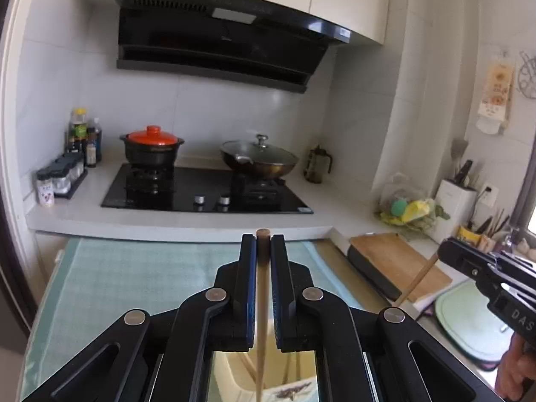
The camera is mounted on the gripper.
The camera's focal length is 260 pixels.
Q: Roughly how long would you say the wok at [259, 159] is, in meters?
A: ~0.300 m
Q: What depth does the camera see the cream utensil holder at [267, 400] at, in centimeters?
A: ~27.1 cm
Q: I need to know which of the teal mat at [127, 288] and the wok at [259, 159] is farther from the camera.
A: the wok
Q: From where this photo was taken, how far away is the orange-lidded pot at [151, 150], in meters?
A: ~0.851 m
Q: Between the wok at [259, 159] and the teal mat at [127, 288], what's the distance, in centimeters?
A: ~61.9 cm
